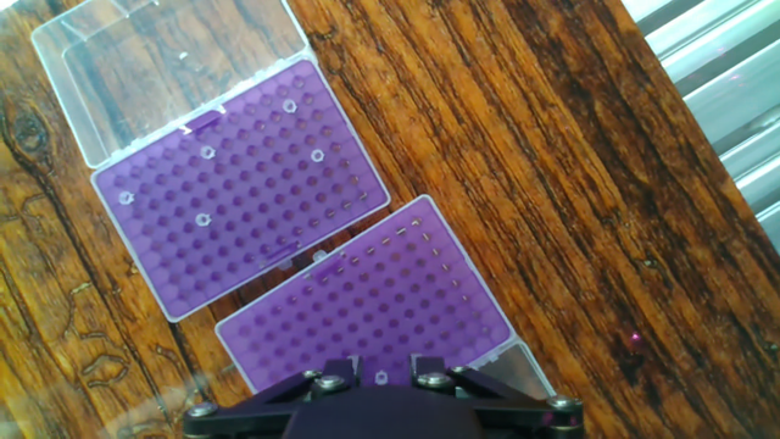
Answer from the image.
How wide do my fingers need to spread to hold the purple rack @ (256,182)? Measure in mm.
79 mm

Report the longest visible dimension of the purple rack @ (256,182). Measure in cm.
12.1 cm

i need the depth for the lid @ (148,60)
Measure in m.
0.306 m

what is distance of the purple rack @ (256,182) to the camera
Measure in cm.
26.3 cm

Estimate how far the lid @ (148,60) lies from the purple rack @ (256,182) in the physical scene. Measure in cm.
10.8 cm

